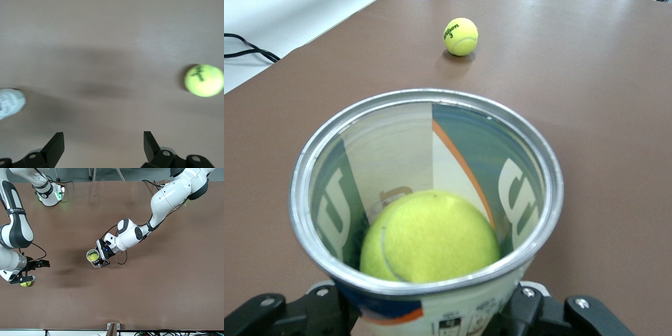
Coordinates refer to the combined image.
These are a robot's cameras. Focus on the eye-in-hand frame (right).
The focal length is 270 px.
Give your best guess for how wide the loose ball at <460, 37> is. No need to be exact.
7cm

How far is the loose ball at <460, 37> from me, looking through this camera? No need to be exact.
50cm

